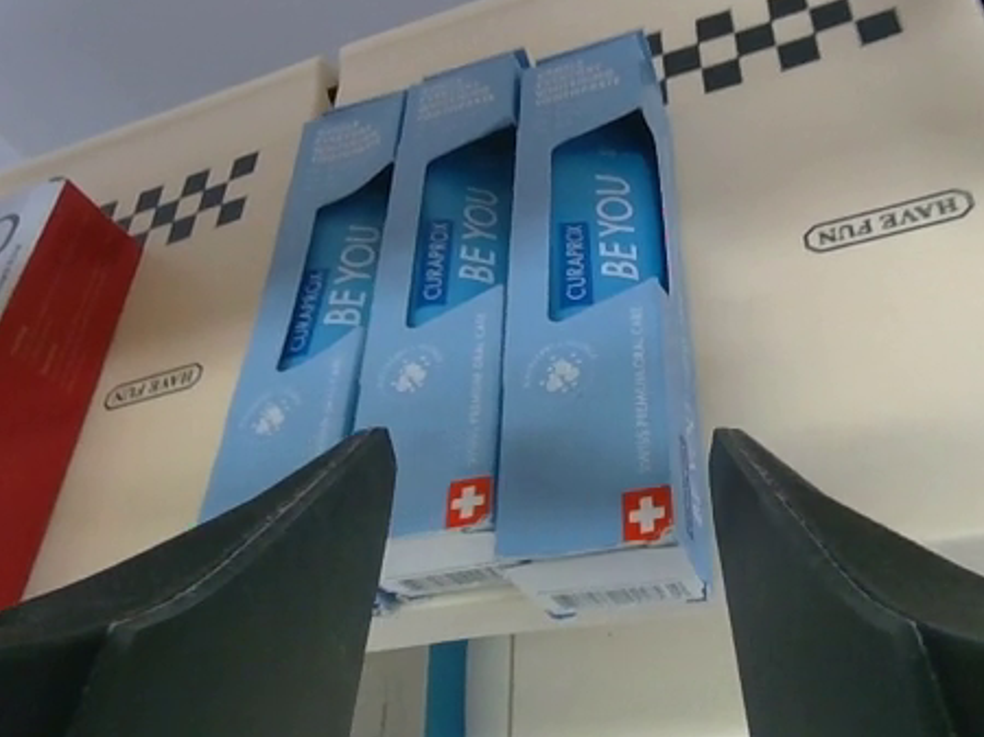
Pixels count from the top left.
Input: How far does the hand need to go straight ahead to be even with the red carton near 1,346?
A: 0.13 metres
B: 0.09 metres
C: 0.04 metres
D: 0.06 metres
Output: B: 0.09 metres
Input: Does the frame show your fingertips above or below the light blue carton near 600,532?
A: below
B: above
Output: B: above
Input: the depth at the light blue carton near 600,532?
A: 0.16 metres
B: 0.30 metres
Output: A: 0.16 metres
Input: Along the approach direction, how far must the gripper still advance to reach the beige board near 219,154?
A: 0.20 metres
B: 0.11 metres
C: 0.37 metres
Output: A: 0.20 metres
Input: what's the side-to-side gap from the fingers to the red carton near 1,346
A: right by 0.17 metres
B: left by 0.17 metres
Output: B: left by 0.17 metres
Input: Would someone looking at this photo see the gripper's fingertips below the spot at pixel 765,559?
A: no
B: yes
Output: A: no
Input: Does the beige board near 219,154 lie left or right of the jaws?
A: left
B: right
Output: A: left
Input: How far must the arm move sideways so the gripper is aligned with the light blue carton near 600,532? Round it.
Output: Right by 0.01 metres
